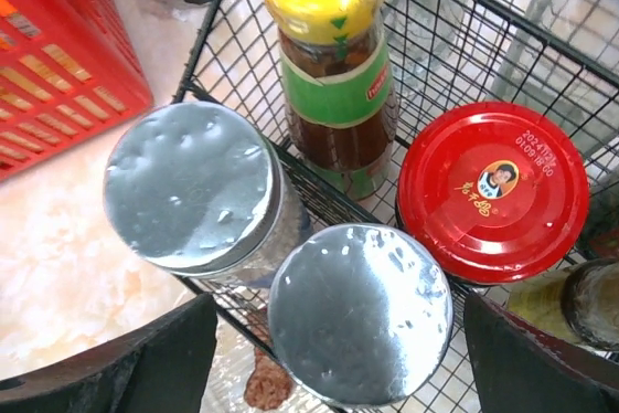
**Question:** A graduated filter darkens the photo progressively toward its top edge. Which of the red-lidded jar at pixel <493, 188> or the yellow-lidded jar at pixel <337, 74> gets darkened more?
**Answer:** The yellow-lidded jar

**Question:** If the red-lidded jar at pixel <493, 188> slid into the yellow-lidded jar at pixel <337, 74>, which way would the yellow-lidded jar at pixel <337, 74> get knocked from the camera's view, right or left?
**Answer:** Left

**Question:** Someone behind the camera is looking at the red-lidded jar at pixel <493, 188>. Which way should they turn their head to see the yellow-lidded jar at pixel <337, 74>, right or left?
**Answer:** Left

